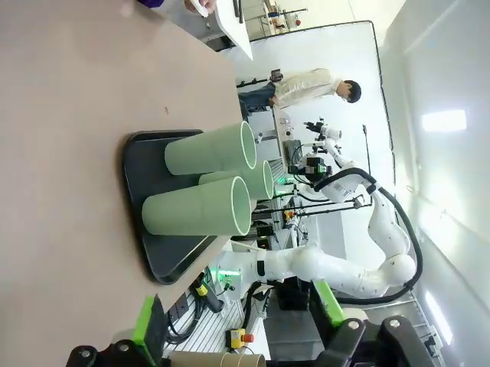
### The cups seen at (199,206) length?
(1) 168 millimetres
(2) 101 millimetres
(1)

### Does the width of the cups seen at (199,206) exceed 200 millimetres?
(1) Yes
(2) No
(2)

### Tell me the distance from the camera to the cups seen at (199,206).
(1) 194 millimetres
(2) 101 millimetres
(3) 374 millimetres
(3)

